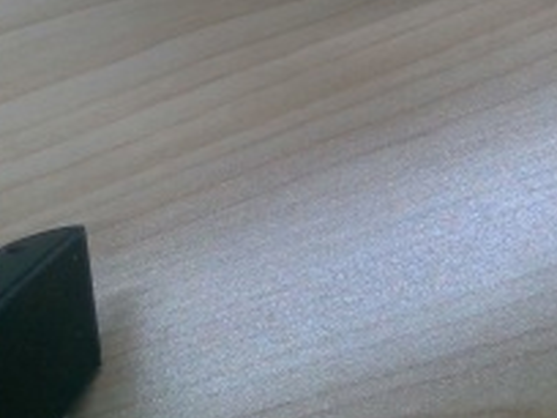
pixel [435, 99] further from lens than pixel [55, 315]
(Y/N)
Y
How far does pixel [290, 323] sit from pixel [88, 217]? Answer in a sentence.
That's roughly 54 mm.
Which one is more distant from the lens: pixel [88, 217] or pixel [348, 394]? Tell me briefly.
Pixel [88, 217], by depth.
